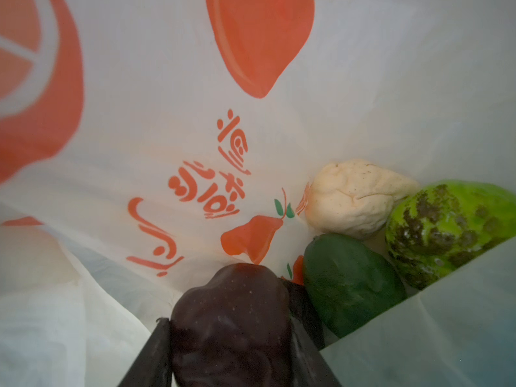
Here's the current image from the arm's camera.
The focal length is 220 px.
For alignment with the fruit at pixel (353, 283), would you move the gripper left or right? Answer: right
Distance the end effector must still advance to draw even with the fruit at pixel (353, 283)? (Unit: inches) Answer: 1.8 in
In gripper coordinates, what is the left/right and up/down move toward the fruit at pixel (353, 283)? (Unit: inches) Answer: right by 3.1 in, down by 1.0 in
